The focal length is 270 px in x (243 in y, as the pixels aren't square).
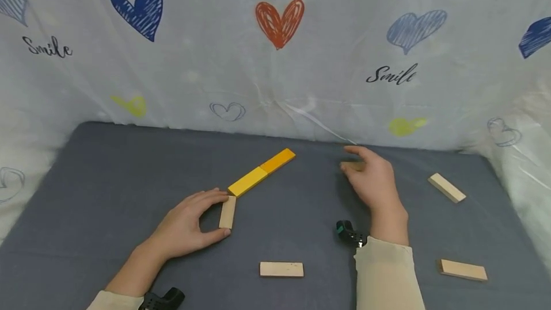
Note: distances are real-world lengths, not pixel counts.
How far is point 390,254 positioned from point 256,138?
0.385 metres

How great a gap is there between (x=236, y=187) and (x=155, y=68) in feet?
0.974

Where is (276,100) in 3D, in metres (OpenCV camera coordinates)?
(0.001, -0.119, 0.539)

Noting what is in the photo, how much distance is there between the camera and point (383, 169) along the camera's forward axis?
512 millimetres

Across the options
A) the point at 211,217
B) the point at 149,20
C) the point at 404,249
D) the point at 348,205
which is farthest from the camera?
the point at 348,205

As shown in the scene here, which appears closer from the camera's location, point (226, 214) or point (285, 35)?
point (285, 35)

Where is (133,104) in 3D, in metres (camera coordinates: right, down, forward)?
(-0.302, -0.120, 0.559)

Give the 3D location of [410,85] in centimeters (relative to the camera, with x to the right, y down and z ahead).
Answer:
(24.3, -13.8, 51.9)

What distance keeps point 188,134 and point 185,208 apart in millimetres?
254

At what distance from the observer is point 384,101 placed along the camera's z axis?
1.799 feet

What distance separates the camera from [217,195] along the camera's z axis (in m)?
0.522

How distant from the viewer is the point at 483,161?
682mm

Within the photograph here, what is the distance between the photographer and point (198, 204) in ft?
1.594

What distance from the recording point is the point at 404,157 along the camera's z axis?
0.665 meters

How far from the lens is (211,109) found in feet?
1.945

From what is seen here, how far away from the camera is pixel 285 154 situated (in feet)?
2.061

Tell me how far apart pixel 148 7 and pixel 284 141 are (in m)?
0.409

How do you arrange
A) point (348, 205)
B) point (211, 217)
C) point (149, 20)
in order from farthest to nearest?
point (348, 205) > point (211, 217) > point (149, 20)

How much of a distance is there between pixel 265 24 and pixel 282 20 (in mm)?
24

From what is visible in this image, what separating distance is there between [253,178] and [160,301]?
29.1cm

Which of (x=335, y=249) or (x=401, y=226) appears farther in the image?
(x=335, y=249)

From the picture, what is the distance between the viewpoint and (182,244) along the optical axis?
440 mm

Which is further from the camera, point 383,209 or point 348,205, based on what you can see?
point 348,205
